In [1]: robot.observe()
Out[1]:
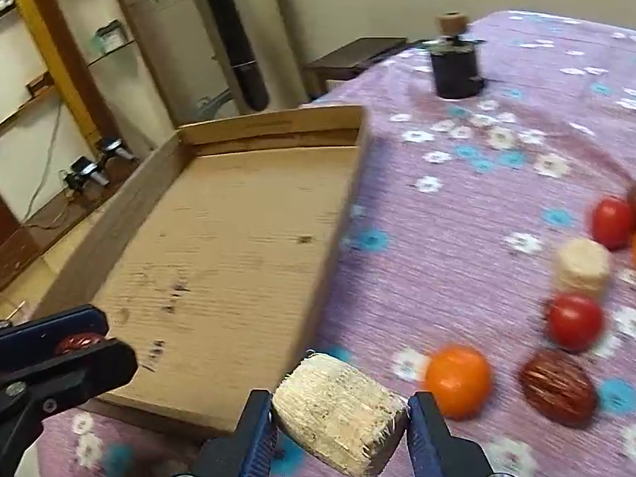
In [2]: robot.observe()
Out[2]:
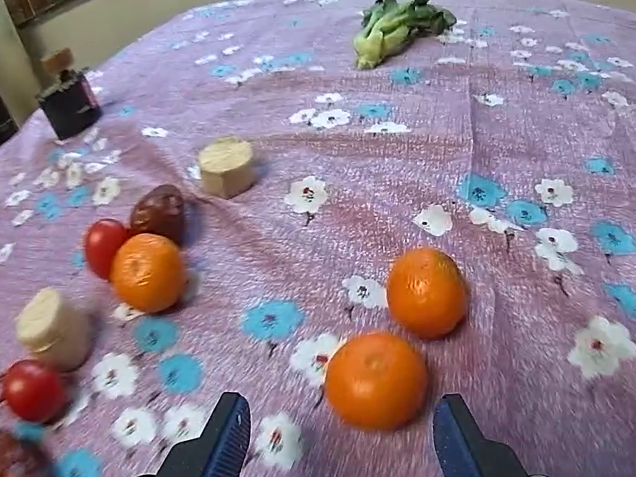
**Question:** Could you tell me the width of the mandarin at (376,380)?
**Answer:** around 3.6 cm

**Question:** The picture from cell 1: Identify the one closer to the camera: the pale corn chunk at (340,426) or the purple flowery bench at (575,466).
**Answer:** the pale corn chunk

